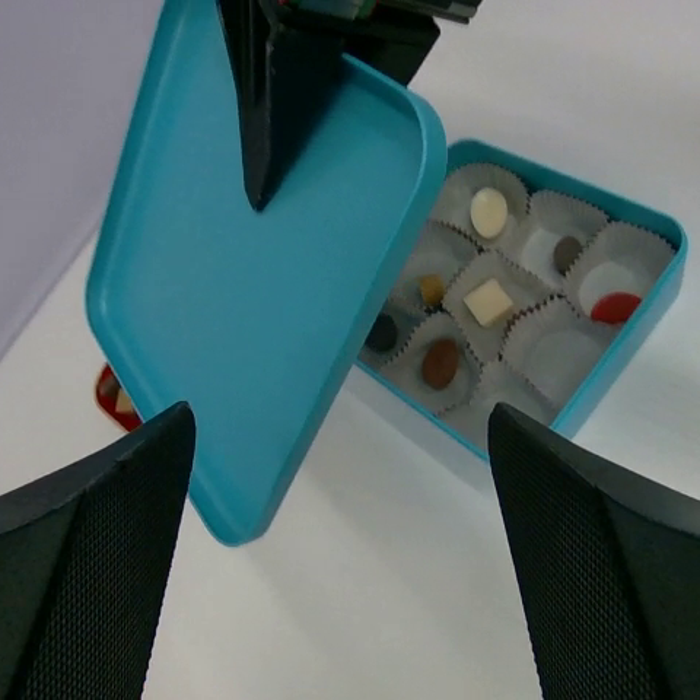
Which of right or left would make the claim 'the teal lid isn't on the gripper's ___' the truth, judging by the camera view? Format: JSON
Answer: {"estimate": "right"}
In the camera image, with column numbers increasing leftward, does the cream square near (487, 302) have a larger or smaller column number than the gripper? Format: JSON
Answer: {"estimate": "smaller"}
To move the cream square toward the frame edge it is already nearest, should the wrist yaw left or right? Format: JSON
Answer: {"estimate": "left"}
If each half of the frame held a separate inventory, which half's inventory, right or left, would contain the teal lid? Format: JSON
Answer: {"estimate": "left"}
